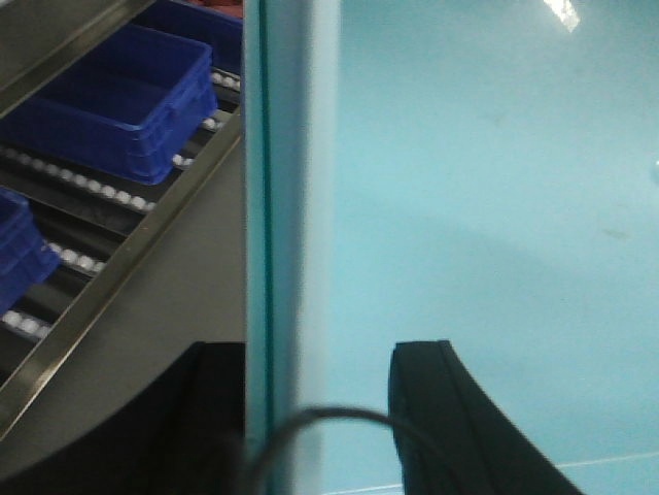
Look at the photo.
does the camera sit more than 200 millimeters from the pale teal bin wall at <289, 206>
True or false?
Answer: false
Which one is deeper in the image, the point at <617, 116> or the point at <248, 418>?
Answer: the point at <617, 116>
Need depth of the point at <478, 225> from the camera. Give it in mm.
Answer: 184 millimeters
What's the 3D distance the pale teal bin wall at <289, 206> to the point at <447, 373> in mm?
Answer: 40 millimeters
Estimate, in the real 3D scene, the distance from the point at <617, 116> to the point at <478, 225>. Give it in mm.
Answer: 67 millimeters
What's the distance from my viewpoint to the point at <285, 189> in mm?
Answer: 89 millimeters
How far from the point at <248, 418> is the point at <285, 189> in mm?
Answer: 39 millimeters
